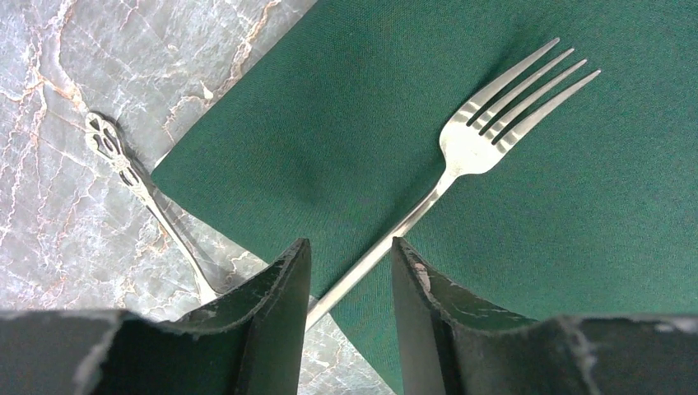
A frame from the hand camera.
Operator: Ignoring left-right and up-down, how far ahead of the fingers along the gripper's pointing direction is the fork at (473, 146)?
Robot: 2.5 centimetres forward.
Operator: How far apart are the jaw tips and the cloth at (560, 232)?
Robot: Distance is 9.3 centimetres.
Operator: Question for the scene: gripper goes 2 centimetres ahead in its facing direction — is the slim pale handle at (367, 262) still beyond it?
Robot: no
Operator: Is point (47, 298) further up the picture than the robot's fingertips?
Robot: No.
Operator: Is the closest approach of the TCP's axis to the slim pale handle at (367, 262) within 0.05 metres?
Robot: yes
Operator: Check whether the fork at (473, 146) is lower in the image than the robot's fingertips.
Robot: No.
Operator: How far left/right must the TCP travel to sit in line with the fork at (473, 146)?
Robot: My estimate is 4.9 centimetres to the right.
